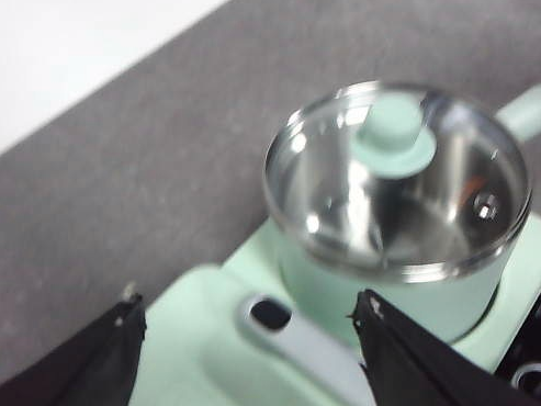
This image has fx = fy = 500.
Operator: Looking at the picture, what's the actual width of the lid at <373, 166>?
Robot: 6.0 in
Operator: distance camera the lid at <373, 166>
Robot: That's 11.4 in.
